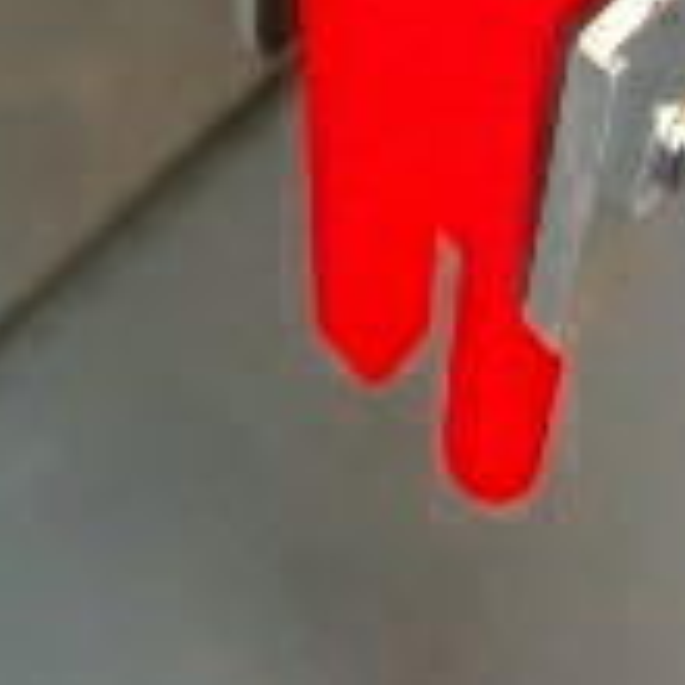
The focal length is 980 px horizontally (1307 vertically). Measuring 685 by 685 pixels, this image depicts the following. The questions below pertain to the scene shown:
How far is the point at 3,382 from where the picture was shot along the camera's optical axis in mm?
259

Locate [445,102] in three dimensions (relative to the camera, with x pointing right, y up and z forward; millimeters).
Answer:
(14, 24, 131)

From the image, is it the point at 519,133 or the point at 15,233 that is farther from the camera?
the point at 15,233

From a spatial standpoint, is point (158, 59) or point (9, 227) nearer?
point (9, 227)

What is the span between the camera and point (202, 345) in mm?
263

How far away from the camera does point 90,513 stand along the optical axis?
240 mm

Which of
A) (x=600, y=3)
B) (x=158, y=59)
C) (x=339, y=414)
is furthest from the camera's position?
(x=158, y=59)

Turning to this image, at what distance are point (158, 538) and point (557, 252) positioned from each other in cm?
14.4

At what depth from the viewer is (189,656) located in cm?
22.3

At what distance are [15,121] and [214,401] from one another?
0.077 metres

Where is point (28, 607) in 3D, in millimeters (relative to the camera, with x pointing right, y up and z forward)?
(-73, -46, 230)

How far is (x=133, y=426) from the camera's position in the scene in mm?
252

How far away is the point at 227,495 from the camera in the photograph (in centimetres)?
24.2

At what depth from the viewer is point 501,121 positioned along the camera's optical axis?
0.409ft

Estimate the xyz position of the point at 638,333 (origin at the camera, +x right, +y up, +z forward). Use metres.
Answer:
(0.079, 0.002, 0.260)

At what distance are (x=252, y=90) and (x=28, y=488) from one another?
11.1 cm

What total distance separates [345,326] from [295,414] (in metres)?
0.072

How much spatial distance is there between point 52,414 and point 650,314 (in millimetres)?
160

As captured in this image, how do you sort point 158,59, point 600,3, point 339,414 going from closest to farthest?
point 600,3, point 339,414, point 158,59

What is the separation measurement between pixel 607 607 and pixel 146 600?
10.7 centimetres

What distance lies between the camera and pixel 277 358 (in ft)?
0.852

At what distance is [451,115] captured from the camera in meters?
0.132

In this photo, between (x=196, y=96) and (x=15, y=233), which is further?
(x=196, y=96)
